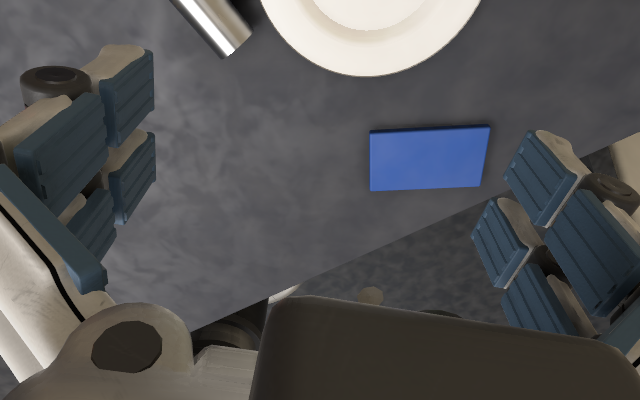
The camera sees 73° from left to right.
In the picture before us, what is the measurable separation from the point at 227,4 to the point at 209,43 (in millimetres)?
29

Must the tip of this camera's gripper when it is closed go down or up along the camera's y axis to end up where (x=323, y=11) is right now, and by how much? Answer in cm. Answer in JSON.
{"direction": "up", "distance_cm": 11.8}

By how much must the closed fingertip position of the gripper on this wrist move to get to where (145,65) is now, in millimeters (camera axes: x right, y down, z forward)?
(-55, -23, -25)

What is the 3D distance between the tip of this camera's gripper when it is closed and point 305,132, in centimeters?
22.4

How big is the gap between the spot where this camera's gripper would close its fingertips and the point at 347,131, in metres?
0.223

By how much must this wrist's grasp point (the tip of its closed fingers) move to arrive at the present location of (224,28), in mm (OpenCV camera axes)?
(-69, -100, 141)

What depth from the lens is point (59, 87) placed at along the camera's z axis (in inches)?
3.85

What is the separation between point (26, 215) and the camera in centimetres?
6.6

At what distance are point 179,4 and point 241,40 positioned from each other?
0.045 meters

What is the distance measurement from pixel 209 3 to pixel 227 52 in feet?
0.106

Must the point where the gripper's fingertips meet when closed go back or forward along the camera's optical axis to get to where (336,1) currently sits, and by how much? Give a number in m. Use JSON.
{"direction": "forward", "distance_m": 0.153}

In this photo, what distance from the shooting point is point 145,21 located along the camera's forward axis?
0.318 meters

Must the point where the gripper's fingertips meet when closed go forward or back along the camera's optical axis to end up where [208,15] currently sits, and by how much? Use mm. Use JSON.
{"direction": "forward", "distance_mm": 135}

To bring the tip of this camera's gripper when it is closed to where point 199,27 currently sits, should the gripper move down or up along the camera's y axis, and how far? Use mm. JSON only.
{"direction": "up", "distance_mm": 101}

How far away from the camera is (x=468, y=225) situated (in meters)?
1.425

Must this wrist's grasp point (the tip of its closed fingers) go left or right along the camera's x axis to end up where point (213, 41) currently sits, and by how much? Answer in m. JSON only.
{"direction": "left", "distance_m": 0.078}

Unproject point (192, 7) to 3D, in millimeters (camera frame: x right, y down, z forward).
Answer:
(-84, -126, 282)

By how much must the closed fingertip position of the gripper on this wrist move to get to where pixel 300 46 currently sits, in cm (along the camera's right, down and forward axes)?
(-1.9, -9.6, 16.5)

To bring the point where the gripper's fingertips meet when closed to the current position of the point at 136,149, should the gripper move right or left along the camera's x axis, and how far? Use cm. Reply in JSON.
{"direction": "left", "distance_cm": 6.2}

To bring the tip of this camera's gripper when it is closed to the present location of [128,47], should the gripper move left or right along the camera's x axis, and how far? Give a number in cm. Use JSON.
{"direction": "left", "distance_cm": 5.9}
